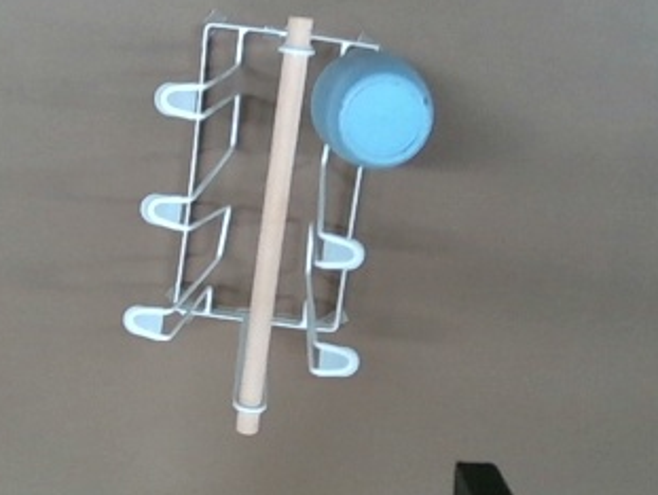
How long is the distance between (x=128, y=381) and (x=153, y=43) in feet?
0.915

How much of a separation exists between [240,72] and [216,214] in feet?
0.366

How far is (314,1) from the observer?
601mm

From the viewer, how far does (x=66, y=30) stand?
0.597m

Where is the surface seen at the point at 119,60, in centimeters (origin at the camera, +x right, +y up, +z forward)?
(-15.9, 14.3, 60.6)

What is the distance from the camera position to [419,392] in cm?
69.3

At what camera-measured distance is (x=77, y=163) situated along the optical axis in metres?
0.626

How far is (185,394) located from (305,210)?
0.614 ft

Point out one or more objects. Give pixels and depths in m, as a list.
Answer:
- wooden rod (271,225): 0.469 m

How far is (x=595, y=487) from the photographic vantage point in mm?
725

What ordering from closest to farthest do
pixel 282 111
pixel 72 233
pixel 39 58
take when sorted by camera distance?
1. pixel 282 111
2. pixel 39 58
3. pixel 72 233

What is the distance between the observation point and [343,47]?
605mm

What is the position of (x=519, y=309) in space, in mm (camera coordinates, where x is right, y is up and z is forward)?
(151, -49, 677)

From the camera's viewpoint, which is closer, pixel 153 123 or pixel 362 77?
pixel 362 77

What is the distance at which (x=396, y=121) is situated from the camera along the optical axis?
0.469 m

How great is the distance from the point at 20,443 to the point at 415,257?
1.215 feet

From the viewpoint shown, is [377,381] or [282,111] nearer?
[282,111]

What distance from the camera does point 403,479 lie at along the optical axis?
71.6cm
